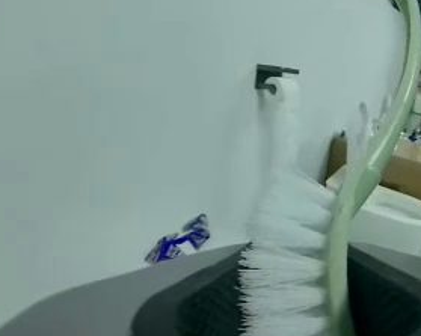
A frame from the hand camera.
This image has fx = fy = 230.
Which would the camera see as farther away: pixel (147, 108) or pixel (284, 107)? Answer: pixel (284, 107)
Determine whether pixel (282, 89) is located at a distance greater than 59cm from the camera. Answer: Yes
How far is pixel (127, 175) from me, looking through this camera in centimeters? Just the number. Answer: 66.8
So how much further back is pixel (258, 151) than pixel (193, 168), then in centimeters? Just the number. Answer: 18.5
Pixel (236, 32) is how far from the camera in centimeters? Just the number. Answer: 70.6
